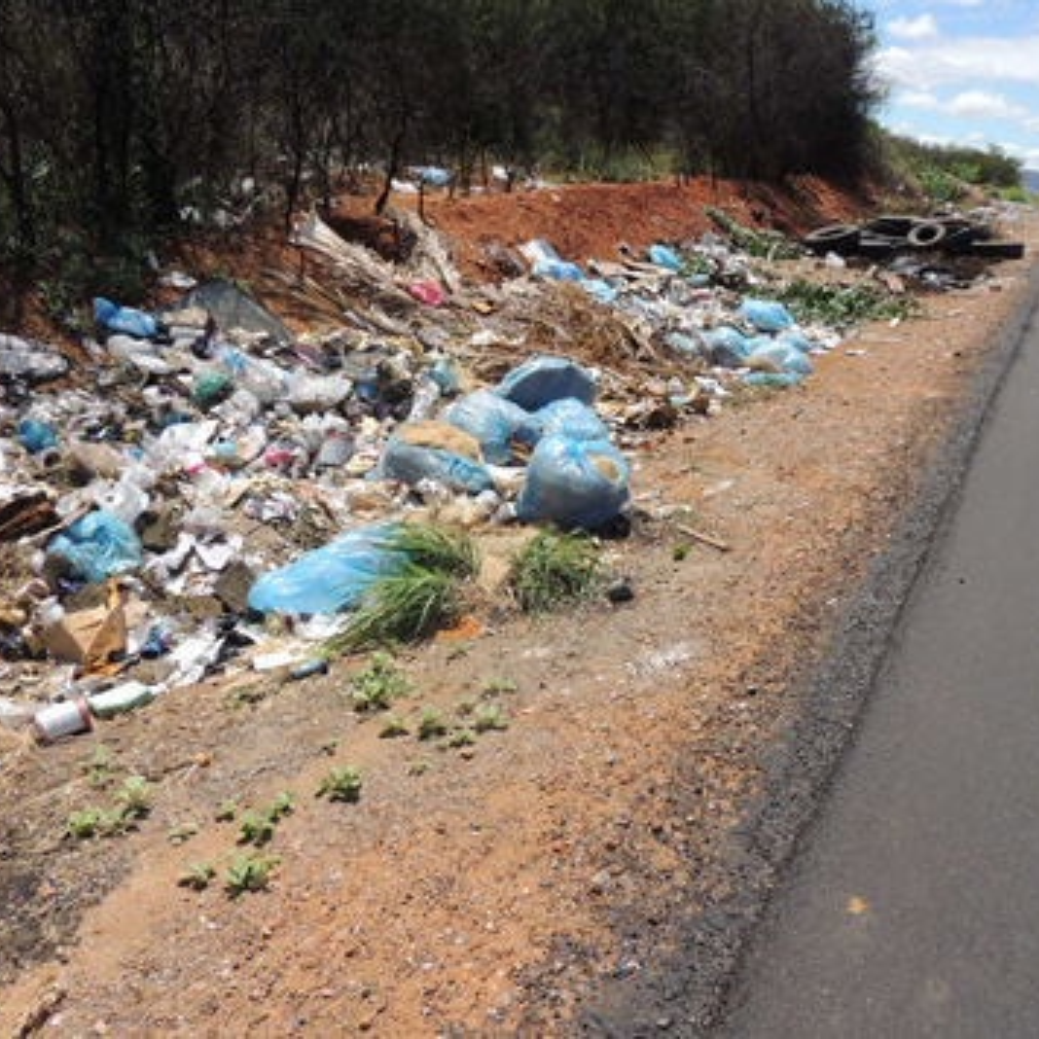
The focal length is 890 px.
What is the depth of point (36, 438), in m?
5.410
